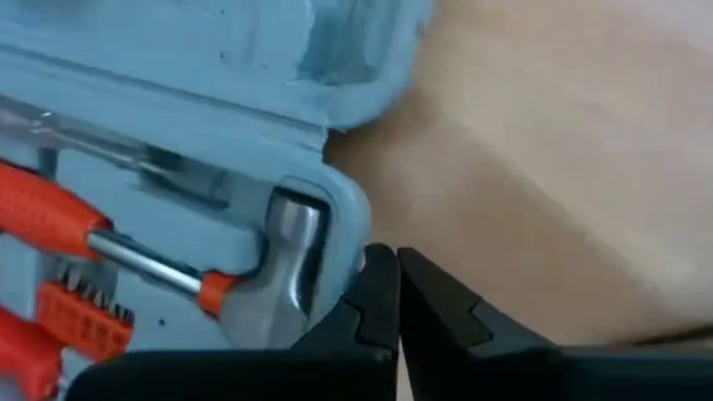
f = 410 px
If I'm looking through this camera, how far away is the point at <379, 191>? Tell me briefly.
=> The depth of the point at <379, 191> is 4.6 inches.
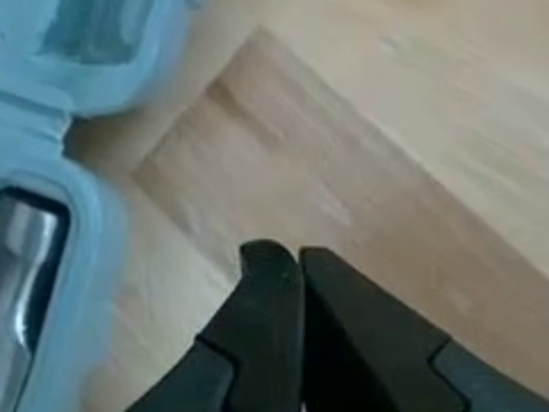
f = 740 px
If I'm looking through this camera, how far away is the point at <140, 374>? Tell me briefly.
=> The depth of the point at <140, 374> is 6.4 inches.
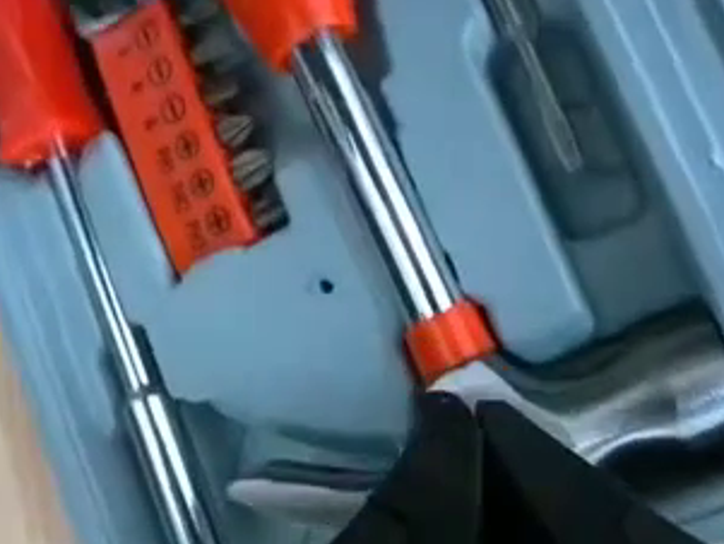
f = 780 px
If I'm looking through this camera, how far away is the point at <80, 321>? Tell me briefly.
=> The depth of the point at <80, 321> is 5.7 inches.
